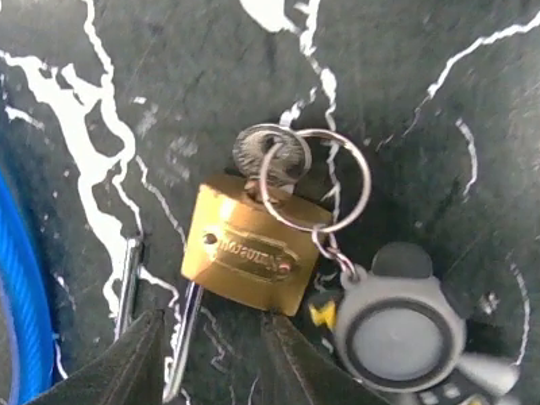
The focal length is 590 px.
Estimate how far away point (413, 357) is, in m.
0.120
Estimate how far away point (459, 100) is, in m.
0.113
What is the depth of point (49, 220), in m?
0.165
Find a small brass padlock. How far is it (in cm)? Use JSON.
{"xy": [251, 255], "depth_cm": 12.8}
